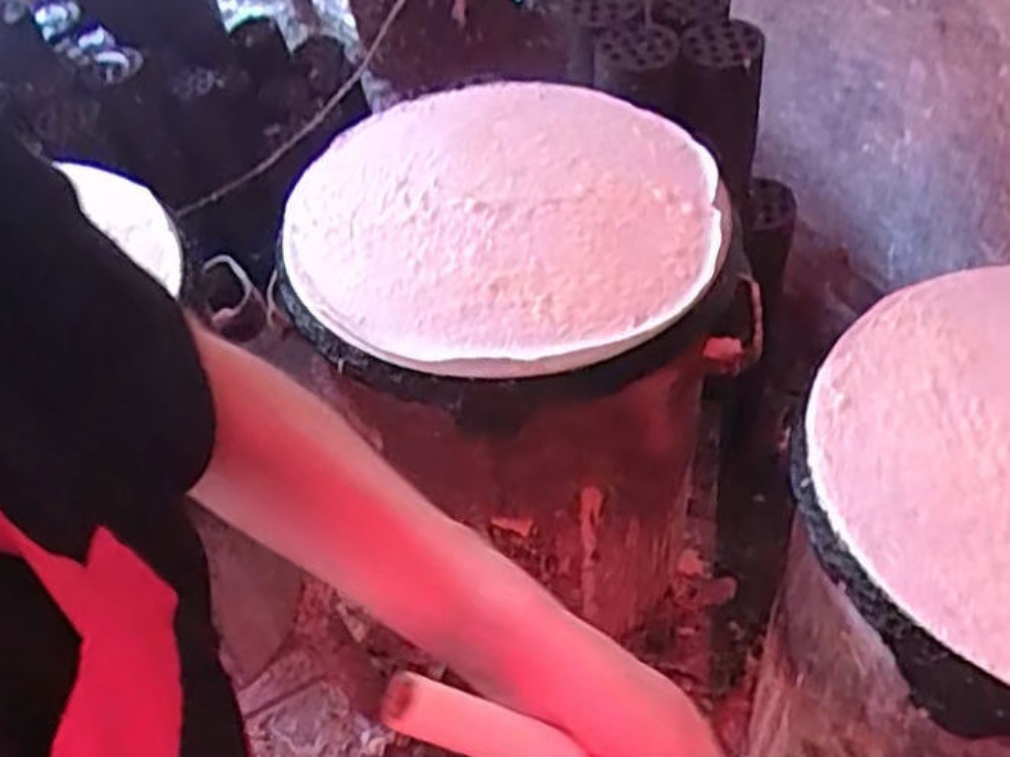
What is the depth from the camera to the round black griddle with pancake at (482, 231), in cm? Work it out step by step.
Edges: (274, 269), (746, 269)
Real span parallel to the image plane ~ 41.1 cm
Apparent span = 746 - 274 = 472 px
Focal length ~ 990 px
Distance = focal length * real span / apparent span = 990 * 41.1 / 472 = 86.2 cm
